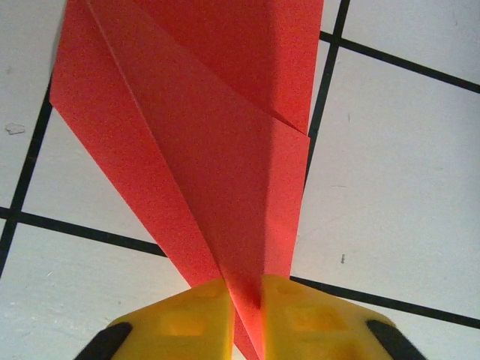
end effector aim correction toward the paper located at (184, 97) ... 2.3 centimeters left, then 5.1 centimeters up
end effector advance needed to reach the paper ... 4.6 centimeters
